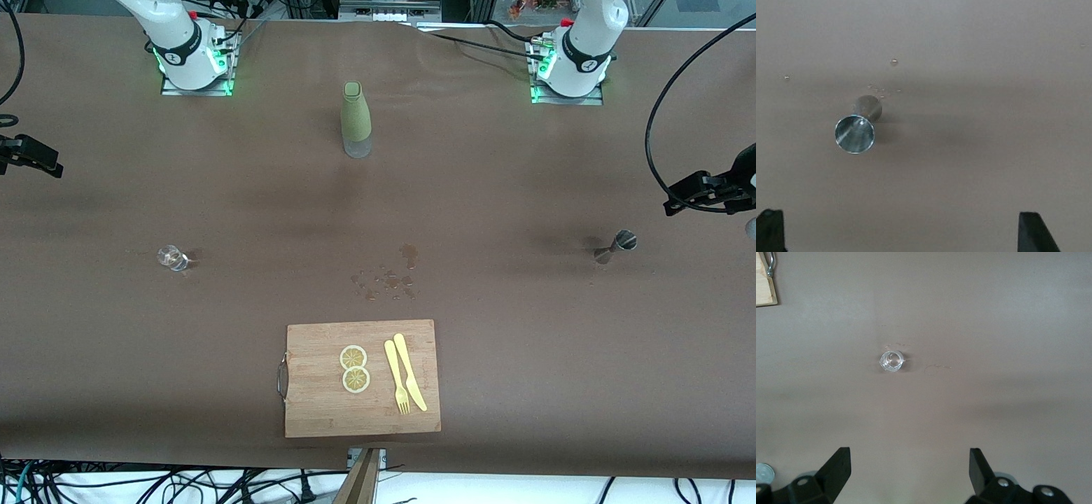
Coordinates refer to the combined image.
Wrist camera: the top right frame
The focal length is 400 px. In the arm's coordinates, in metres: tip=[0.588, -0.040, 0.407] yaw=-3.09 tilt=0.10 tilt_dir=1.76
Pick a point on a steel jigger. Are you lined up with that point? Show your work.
Steel jigger: at (858, 128)
Where the gripper would land: (917, 59)
Error right in the image ≈ -0.069 m
Error up in the image ≈ -0.066 m
Image right, in the arm's axes = (cos(yaw), sin(yaw)) = (cos(-3.09), sin(-3.09)) = (-0.999, -0.052)
Image up, in the arm's axes = (-sin(yaw), cos(yaw)) = (0.052, -0.999)
Move = error right · image right + error up · image up = -0.069 · (-0.999, -0.052) + (-0.066) · (0.052, -0.999) = (0.065, 0.070) m
New position = tip + move = (0.588, -0.040) + (0.065, 0.070) = (0.653, 0.030) m
Distance to move = √(0.065² + 0.070²) = 0.096 m
Lined up (within 0.02 m)? 0.096 ≥ 0.02, so no
